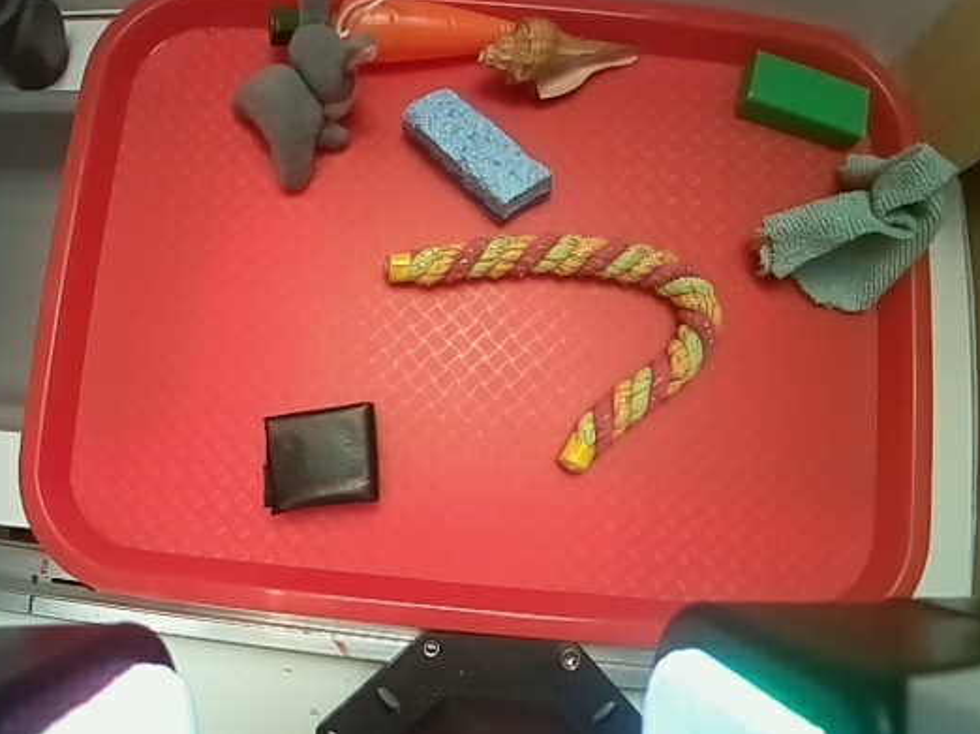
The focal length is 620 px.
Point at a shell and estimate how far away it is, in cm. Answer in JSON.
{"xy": [551, 61], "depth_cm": 28.3}
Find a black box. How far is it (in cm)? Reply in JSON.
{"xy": [323, 458], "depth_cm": 26.4}
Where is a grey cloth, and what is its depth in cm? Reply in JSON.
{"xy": [855, 224], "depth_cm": 24.8}
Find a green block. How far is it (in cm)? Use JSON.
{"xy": [800, 98], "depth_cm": 28.5}
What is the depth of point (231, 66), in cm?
30.8
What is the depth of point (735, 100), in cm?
29.9
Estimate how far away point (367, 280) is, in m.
0.295
